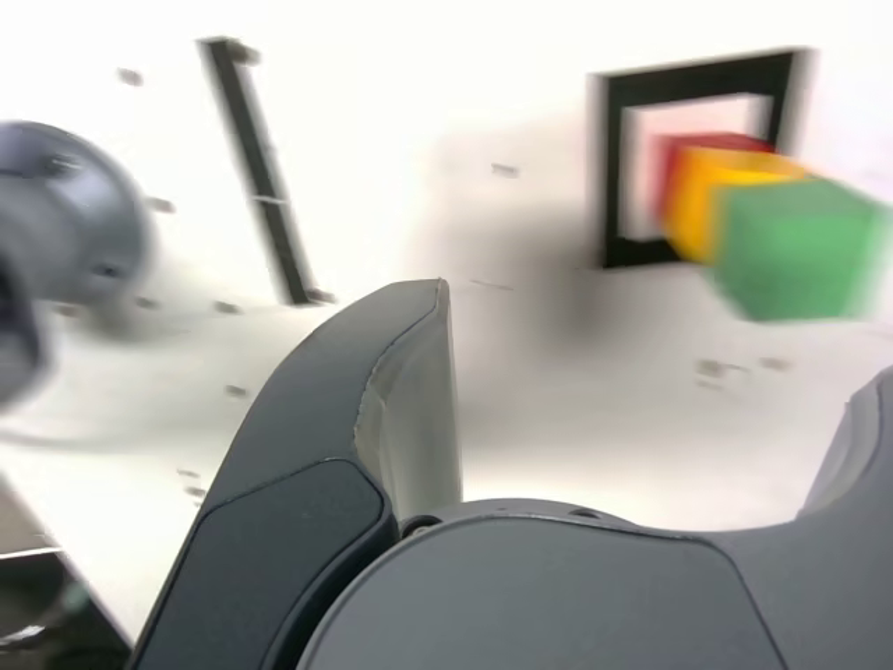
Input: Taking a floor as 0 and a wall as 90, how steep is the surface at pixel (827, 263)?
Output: 12°
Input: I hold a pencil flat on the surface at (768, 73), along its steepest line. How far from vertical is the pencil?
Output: 89°
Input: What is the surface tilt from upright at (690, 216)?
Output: 3°
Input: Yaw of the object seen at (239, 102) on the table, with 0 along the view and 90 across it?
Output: 13°
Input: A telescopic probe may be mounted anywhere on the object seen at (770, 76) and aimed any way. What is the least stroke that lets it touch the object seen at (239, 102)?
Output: 16.5 cm
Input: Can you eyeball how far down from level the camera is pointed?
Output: 58°
